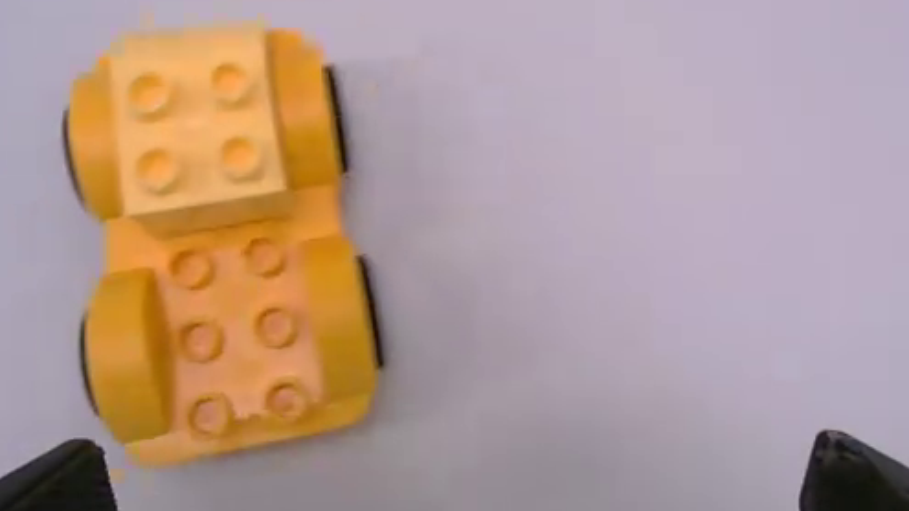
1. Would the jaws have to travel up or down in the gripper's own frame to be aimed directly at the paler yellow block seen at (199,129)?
up
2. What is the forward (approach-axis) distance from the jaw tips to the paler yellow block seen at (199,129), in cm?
roughly 6.7cm
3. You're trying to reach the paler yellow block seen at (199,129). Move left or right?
left
